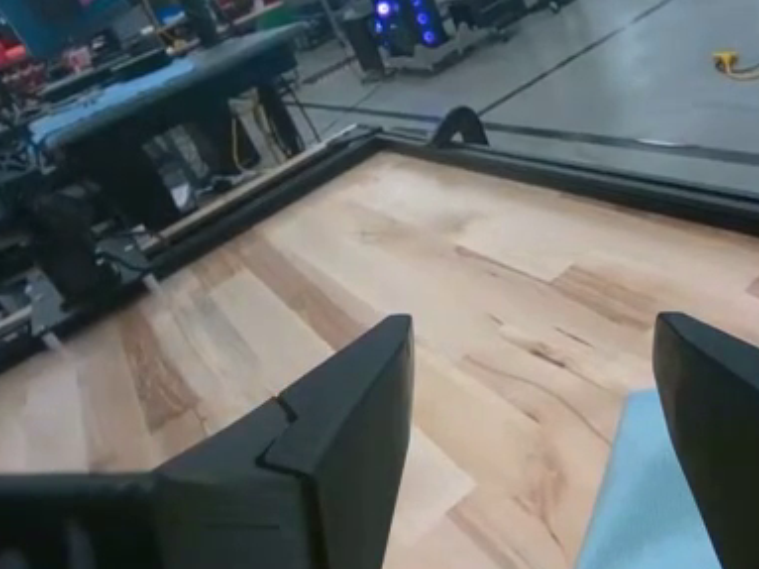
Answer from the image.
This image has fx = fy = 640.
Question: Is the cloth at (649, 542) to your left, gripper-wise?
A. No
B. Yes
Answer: A

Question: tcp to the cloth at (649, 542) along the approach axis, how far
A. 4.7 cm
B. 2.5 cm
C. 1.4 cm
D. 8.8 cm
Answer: D

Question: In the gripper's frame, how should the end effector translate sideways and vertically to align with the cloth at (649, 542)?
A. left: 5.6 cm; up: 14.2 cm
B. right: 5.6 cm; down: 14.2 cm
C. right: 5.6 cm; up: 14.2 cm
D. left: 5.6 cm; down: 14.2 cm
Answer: B

